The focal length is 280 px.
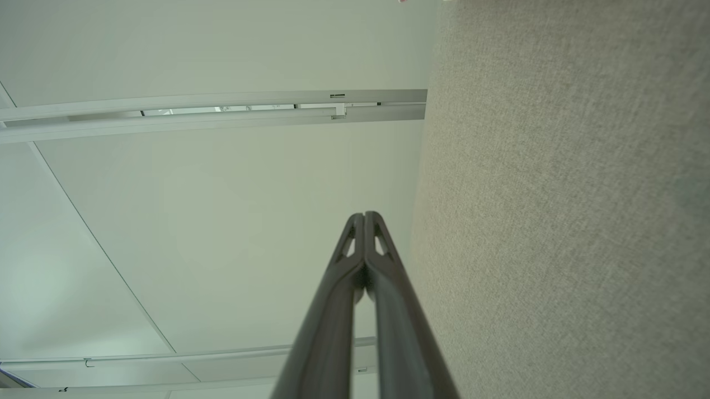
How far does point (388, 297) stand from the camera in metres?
0.070

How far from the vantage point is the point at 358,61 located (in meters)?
0.632

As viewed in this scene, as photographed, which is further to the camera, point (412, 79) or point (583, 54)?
point (412, 79)

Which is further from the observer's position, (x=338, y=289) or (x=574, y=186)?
(x=574, y=186)

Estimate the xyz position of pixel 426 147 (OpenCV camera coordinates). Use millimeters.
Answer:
(102, -74, 393)

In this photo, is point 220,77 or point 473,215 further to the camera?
point 220,77

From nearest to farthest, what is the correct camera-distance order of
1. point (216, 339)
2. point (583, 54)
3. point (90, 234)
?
point (583, 54), point (90, 234), point (216, 339)

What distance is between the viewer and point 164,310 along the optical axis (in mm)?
964

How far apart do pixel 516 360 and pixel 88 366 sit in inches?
60.82

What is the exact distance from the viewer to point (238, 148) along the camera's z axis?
2.329ft

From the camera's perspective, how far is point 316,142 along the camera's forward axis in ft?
2.373

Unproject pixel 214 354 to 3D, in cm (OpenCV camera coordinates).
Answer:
(-57.0, 62.6, 109.9)

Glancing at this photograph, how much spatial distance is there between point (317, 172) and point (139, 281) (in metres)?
0.715

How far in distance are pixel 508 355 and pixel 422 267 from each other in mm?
212

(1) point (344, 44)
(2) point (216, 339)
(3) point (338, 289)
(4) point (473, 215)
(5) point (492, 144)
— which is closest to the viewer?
(3) point (338, 289)

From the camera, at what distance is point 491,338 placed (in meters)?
0.231

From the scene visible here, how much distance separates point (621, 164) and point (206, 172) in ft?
2.634

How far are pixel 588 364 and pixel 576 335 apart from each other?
15 millimetres

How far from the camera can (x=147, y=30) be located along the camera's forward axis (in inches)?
22.34

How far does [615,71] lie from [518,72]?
0.227ft

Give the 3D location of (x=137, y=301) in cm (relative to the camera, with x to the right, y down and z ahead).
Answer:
(-74.1, 34.9, 91.9)

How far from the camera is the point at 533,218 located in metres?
0.175

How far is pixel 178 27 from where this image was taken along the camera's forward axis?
57.1cm
